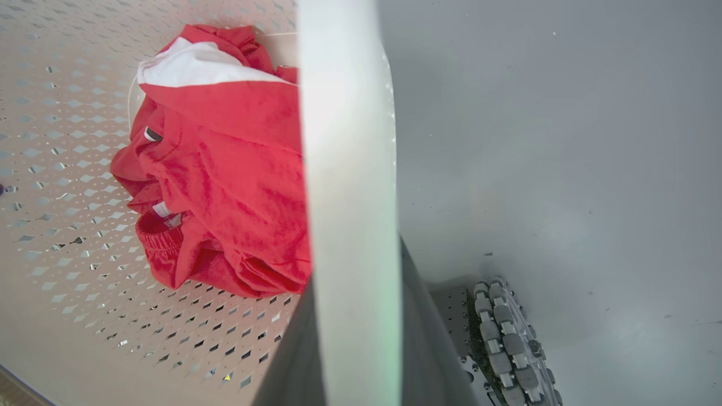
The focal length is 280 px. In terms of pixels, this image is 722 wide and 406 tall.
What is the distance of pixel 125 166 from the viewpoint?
0.274 metres

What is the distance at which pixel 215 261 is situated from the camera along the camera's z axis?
0.269 meters
